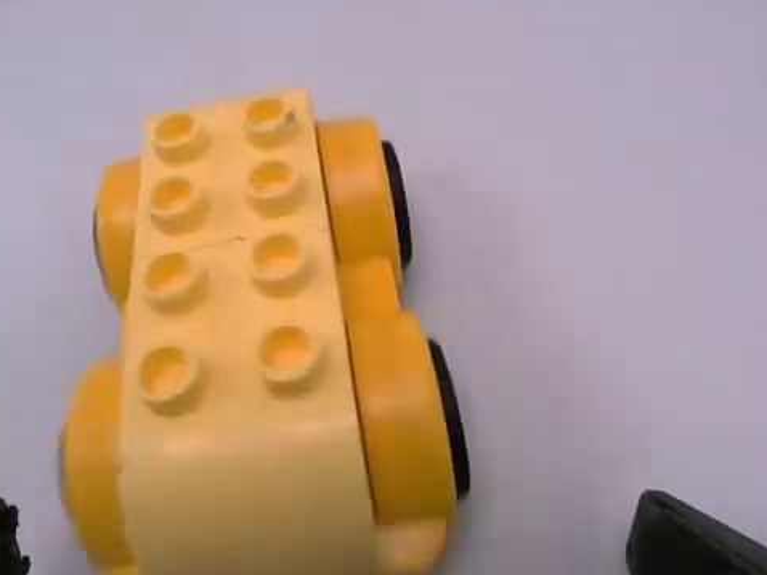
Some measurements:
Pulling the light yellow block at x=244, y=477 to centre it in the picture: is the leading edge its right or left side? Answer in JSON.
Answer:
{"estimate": "right"}
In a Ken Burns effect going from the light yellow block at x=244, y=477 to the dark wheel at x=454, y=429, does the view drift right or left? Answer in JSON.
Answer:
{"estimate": "right"}
